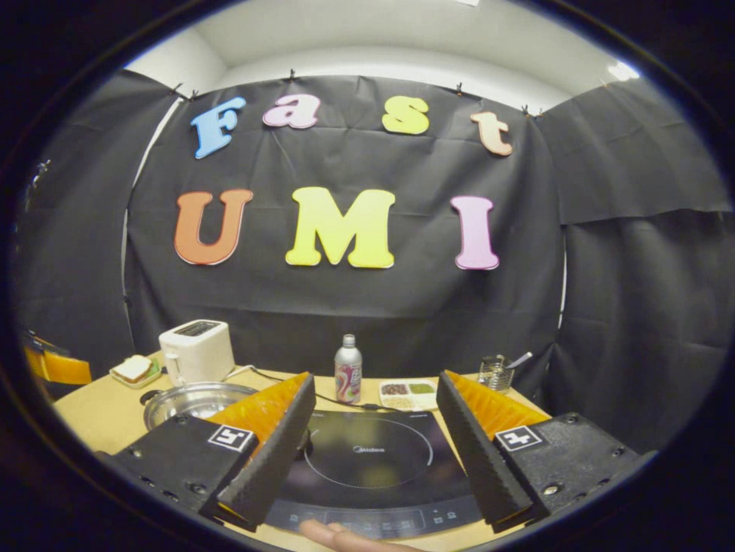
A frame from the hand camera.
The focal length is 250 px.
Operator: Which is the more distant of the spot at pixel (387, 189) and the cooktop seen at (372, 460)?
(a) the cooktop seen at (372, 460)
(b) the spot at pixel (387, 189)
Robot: (b) the spot at pixel (387, 189)
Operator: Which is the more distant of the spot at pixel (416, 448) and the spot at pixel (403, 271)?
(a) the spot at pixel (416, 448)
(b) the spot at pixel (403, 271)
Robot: (b) the spot at pixel (403, 271)
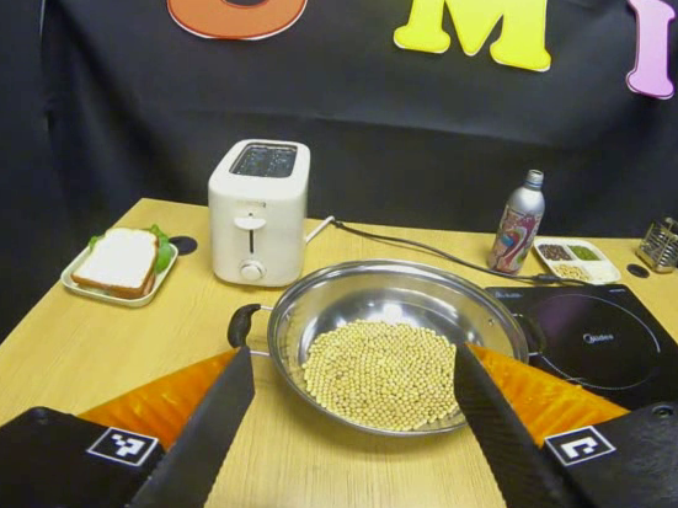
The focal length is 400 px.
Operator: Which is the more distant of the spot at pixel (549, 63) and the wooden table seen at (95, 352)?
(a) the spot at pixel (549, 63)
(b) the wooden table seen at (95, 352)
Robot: (a) the spot at pixel (549, 63)
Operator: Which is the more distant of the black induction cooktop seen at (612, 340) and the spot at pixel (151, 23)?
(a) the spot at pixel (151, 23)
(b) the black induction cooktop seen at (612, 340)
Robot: (a) the spot at pixel (151, 23)
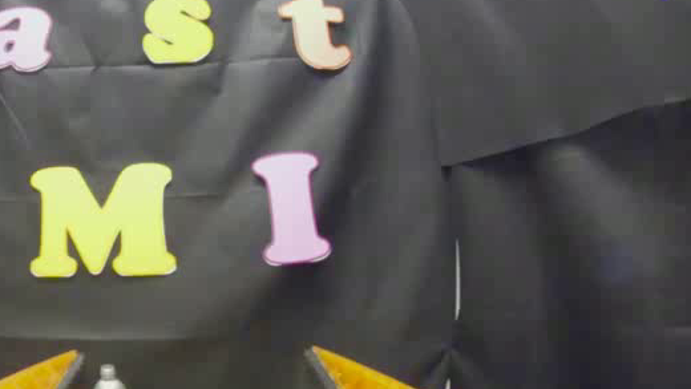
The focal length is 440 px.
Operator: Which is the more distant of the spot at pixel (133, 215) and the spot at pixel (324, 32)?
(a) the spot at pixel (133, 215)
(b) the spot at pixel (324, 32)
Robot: (b) the spot at pixel (324, 32)
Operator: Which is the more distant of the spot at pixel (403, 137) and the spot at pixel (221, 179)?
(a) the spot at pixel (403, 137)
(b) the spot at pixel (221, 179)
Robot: (a) the spot at pixel (403, 137)
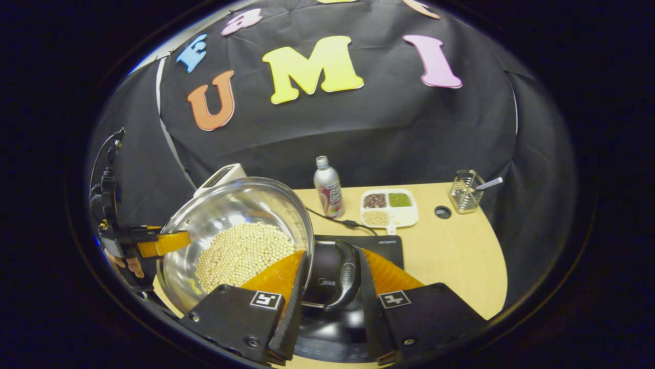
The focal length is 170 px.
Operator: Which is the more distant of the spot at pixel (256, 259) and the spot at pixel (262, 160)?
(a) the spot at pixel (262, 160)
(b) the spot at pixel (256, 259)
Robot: (a) the spot at pixel (262, 160)
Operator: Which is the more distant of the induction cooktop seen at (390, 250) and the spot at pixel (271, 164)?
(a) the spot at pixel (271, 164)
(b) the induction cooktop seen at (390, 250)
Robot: (a) the spot at pixel (271, 164)
